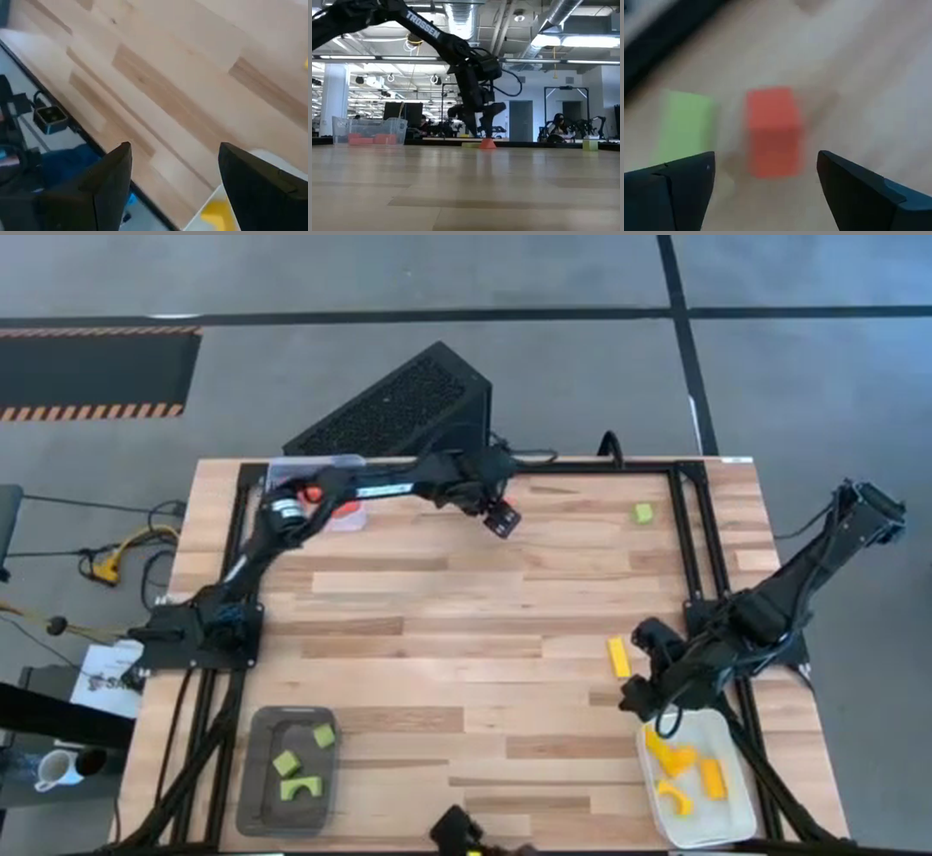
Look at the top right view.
the light green block at (686, 128) lateral side - left
end effector lateral offset to the red block at (773, 131) - right: 0.6 cm
the red block at (773, 131) distance along gripper axis - 2.5 cm
